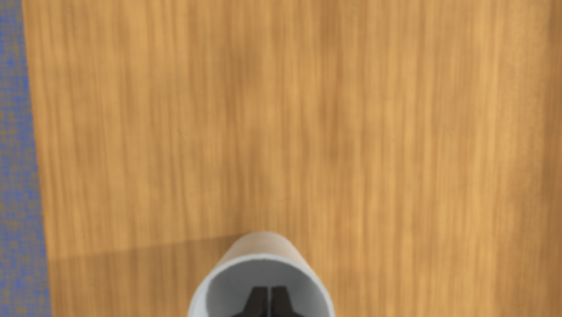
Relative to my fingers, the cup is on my left.
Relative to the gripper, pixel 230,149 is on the left.
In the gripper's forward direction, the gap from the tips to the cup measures one hundred ninety-five millimetres.
